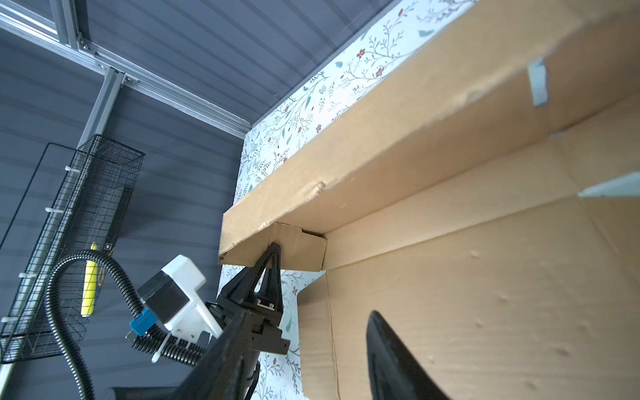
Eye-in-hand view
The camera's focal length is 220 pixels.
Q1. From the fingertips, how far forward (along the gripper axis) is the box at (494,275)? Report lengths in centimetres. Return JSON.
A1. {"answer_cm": 7.0}

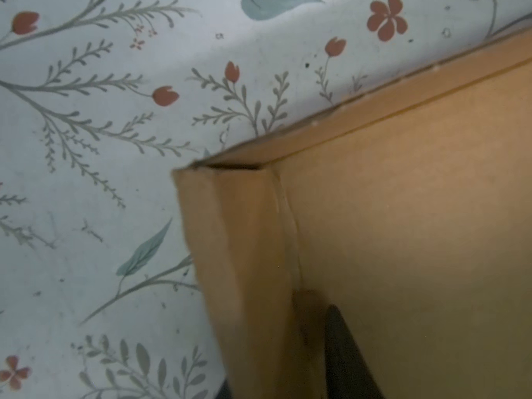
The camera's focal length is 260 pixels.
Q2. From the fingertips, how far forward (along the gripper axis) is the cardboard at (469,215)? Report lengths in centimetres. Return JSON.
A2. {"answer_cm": 1.7}

